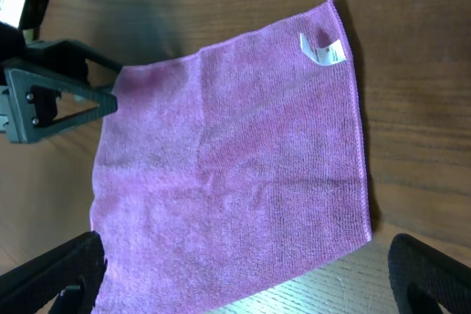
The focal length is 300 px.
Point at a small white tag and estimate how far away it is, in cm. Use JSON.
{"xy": [325, 57], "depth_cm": 22.5}
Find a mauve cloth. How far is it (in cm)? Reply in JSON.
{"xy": [230, 205], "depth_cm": 25.4}
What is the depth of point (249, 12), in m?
0.271
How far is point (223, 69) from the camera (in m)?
0.272
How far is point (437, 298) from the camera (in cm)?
7.2
